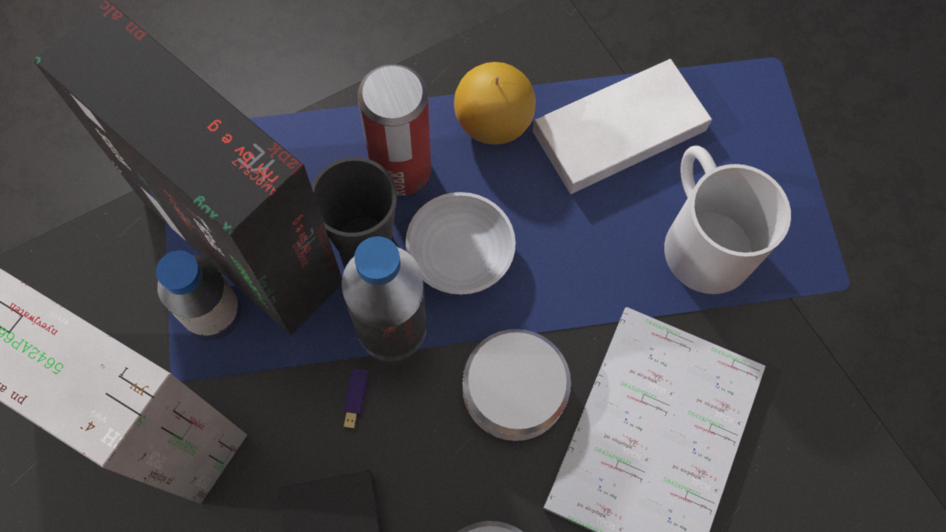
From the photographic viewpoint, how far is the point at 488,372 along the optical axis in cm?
70.2

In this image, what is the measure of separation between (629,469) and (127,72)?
1.522 feet

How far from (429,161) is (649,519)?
0.34 metres

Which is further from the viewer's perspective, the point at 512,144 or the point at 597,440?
the point at 512,144

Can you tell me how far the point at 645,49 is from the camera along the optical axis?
5.885 ft

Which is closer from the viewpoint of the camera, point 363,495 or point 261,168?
point 261,168

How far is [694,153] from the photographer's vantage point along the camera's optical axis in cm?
73.2

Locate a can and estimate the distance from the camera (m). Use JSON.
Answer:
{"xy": [516, 384], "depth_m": 0.699}

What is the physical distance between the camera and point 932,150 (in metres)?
1.73

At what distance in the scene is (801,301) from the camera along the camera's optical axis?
1.62 metres

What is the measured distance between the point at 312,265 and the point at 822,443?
0.43 metres

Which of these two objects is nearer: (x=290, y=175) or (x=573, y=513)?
(x=290, y=175)

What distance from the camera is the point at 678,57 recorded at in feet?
5.87

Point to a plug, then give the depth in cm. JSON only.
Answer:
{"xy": [355, 397], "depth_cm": 71.8}

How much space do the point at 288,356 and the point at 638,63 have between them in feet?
4.09

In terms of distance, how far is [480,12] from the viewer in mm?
1814

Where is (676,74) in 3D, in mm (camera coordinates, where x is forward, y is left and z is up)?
(814, -185, 174)

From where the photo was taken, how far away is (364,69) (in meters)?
1.76

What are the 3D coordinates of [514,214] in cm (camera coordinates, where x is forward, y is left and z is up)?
(78.6, -3.6, 4.5)
